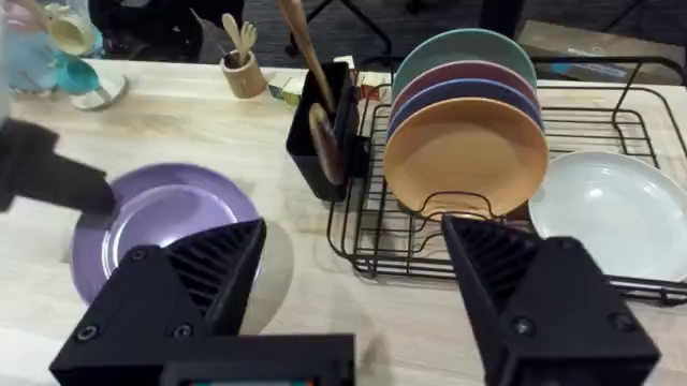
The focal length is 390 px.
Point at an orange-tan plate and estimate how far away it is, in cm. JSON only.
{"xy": [466, 146], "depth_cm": 44.2}
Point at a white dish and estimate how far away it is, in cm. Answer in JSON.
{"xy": [607, 202], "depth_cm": 47.3}
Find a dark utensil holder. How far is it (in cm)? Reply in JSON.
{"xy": [335, 73], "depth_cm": 51.7}
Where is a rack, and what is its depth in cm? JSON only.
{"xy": [390, 241], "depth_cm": 49.7}
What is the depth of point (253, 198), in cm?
56.1
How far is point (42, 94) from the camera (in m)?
0.732
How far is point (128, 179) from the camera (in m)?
0.387
